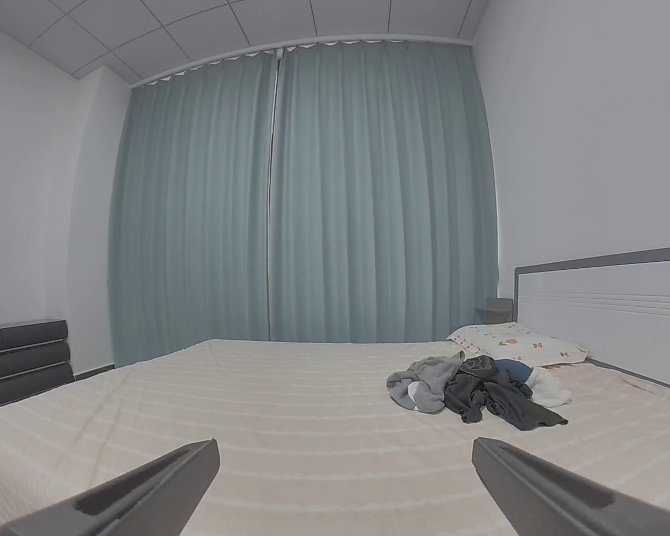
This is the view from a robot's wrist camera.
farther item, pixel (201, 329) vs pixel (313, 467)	pixel (201, 329)
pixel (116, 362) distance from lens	2.11 m
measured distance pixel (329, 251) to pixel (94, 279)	2.12 m
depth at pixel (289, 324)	1.97 m
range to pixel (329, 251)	1.99 m
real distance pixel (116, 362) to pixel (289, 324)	1.80 m
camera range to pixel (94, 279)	2.02 m
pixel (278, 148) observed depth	2.09 m
